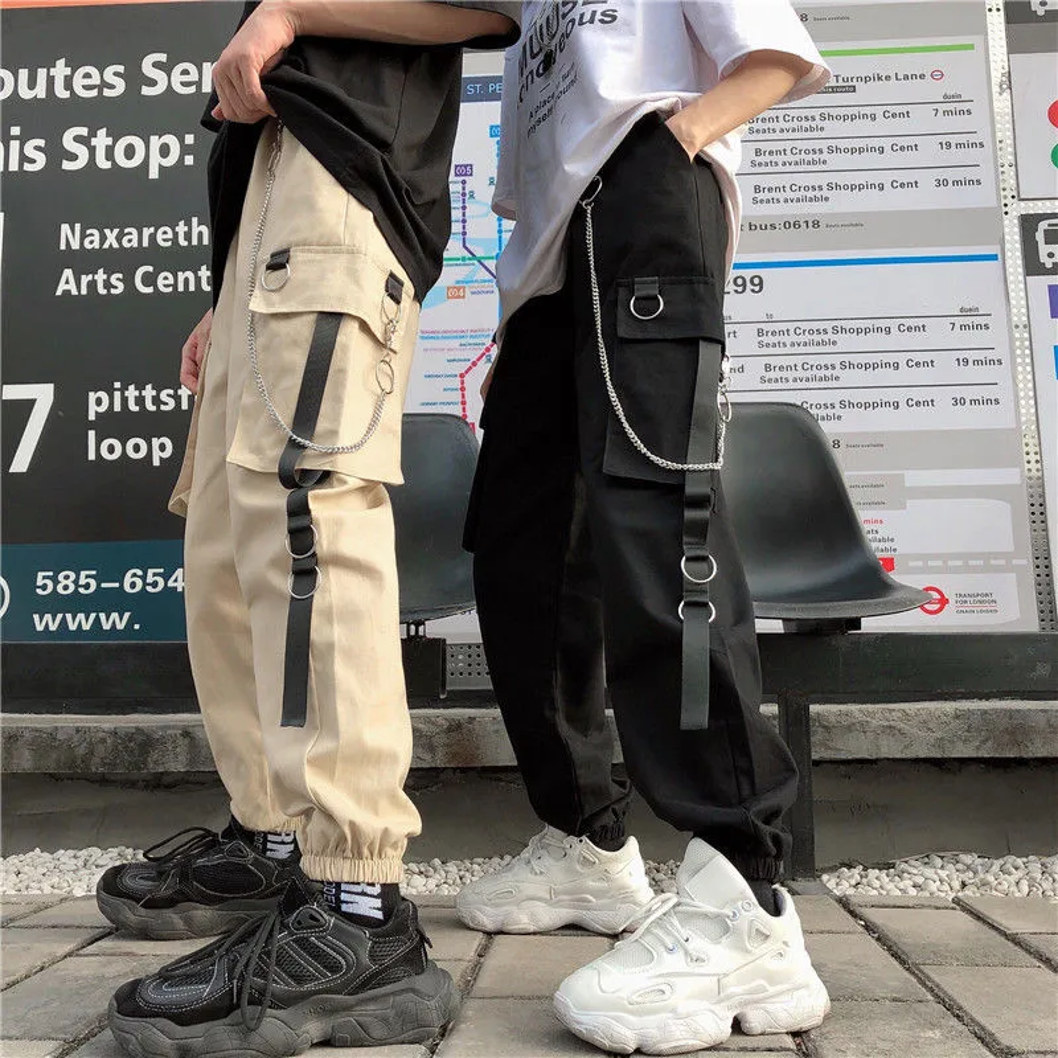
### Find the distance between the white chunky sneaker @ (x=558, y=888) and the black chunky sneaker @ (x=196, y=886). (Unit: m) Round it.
As the crow flies, the white chunky sneaker @ (x=558, y=888) to the black chunky sneaker @ (x=196, y=886) is 0.4 m.

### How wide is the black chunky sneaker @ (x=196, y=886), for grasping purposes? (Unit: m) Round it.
Side to side, the width of the black chunky sneaker @ (x=196, y=886) is about 0.1 m.

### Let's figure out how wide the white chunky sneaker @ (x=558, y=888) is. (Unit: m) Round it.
Measured across, the white chunky sneaker @ (x=558, y=888) comes to 0.1 m.

